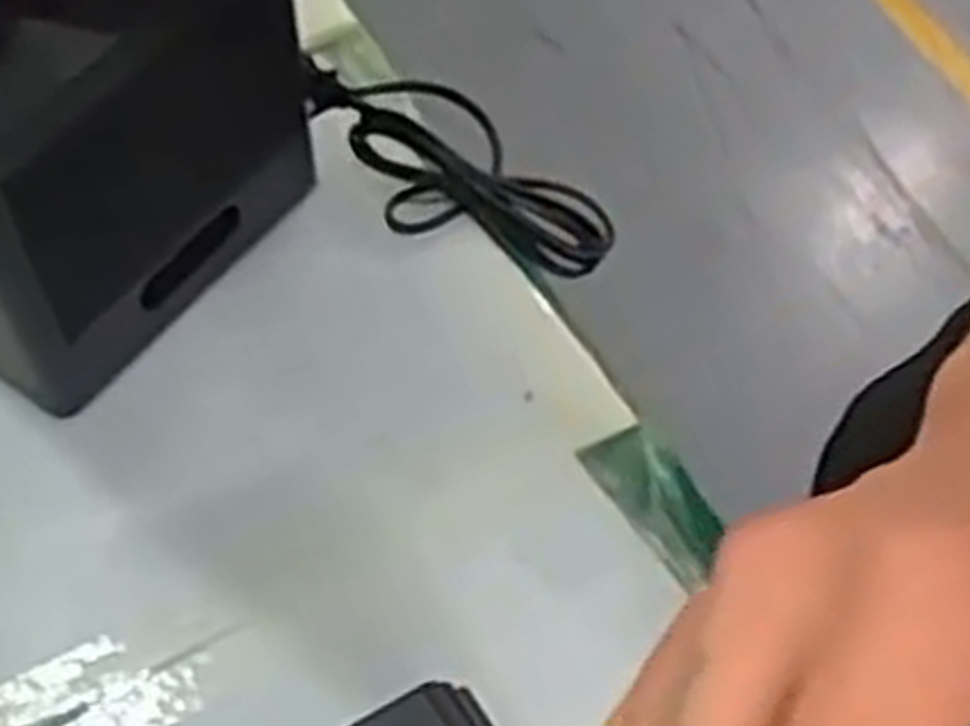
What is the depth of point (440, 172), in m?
0.84
